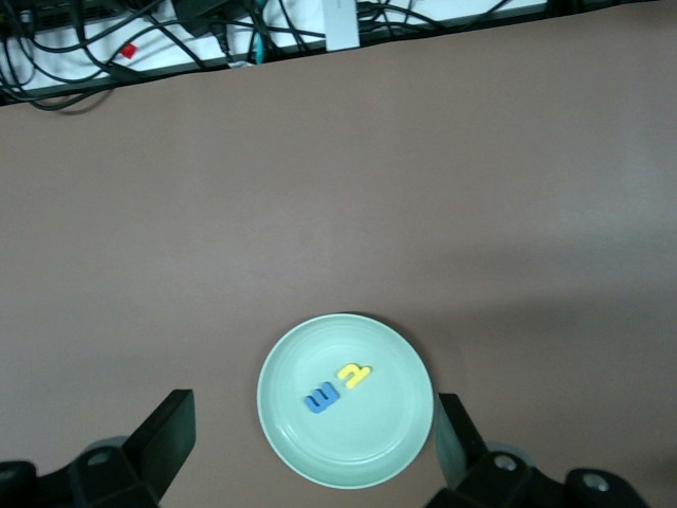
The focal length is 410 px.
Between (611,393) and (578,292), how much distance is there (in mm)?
117

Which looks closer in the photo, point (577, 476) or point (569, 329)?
point (577, 476)

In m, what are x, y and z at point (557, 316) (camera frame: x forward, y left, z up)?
(0.458, -0.243, -0.066)

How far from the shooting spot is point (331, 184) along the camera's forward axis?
49.1cm

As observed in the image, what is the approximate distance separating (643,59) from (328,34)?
0.355 metres

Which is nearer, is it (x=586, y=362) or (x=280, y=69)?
(x=586, y=362)

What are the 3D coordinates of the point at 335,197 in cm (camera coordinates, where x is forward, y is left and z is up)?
(49.0, 0.7, 7.3)

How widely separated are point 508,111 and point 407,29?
15.6cm

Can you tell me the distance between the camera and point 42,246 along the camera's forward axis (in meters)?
0.537

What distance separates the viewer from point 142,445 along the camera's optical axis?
0.115 m

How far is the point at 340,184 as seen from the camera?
1.606ft

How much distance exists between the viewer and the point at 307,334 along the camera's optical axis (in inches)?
18.96

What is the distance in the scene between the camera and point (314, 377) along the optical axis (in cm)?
48.8

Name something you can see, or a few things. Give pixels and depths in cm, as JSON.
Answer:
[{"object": "yellow lowercase letter", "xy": [359, 376], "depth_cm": 47.4}]

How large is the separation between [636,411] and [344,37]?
54.1cm

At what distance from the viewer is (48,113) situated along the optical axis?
53.9cm

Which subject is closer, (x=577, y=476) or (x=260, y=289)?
(x=577, y=476)

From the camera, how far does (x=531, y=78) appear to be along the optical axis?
463 mm
